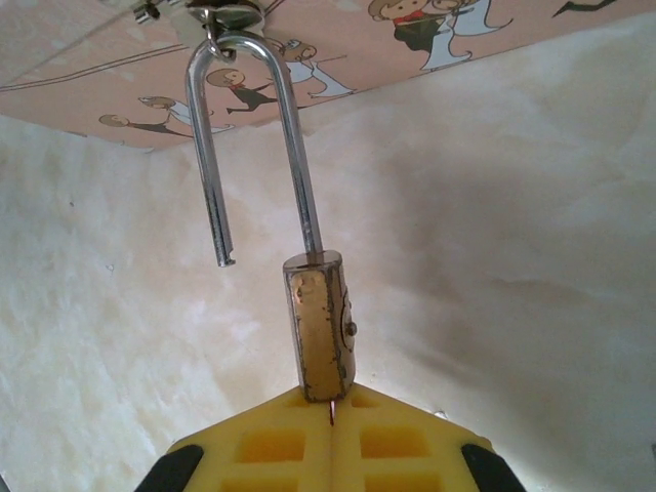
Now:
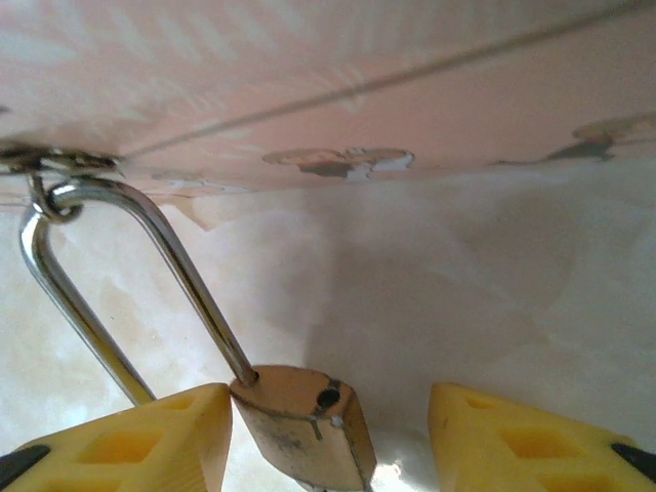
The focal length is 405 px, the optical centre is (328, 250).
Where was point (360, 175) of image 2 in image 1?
[443, 48]
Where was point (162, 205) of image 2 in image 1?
[272, 123]
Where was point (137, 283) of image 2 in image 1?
[250, 190]
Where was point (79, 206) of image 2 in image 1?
[234, 51]
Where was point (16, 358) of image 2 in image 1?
[150, 270]
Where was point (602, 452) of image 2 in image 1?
on the gripper
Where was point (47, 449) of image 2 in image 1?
on the gripper
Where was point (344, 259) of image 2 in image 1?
[429, 138]
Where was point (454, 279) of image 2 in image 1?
[529, 137]
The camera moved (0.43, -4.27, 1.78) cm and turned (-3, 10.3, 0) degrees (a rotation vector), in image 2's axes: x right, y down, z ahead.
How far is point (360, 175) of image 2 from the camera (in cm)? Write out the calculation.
In image 1: (443, 48)
Lens distortion: small
Corrected for the turn = (443, 48) rotated by (3, -10.3, 0) degrees = (369, 28)
Disparity in y = 28 - 175 = -147 px
Pixels from centre = 28 - 250 = -222 px
Depth = (focal length * move down - pixels from centre * move ahead) / disparity = (405 * (-4.27) - (-222) * 1.78) / (-147) = (-1729.35 - (-395.16)) / (-147) = -1334.19 / (-147) = 9.1 cm
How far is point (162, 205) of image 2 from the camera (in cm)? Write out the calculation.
In image 1: (272, 123)
Lens distortion: small
Corrected for the turn = (272, 123) rotated by (3, -10.3, 0) degrees = (193, 93)
Disparity in y = 93 - 205 = -112 px
Pixels from centre = 93 - 250 = -157 px
Depth = (focal length * move down - pixels from centre * move ahead) / disparity = (405 * (-4.27) - (-157) * 1.78) / (-112) = (-1729.35 - (-279.46)) / (-112) = -1449.89 / (-112) = 12.9 cm
